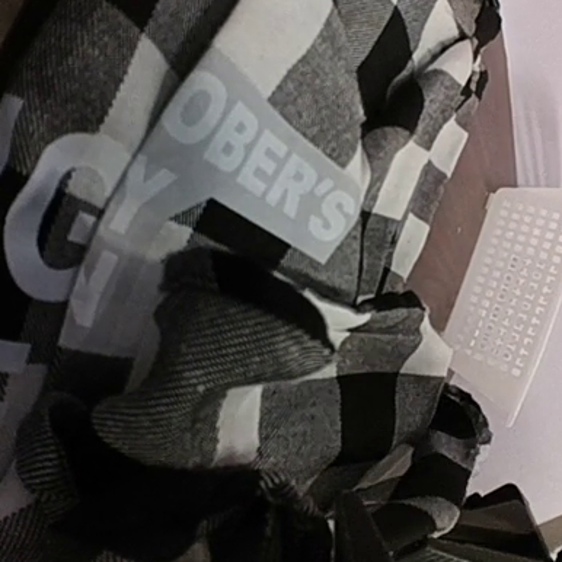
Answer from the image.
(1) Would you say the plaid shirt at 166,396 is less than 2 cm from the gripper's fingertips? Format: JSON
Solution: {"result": false}
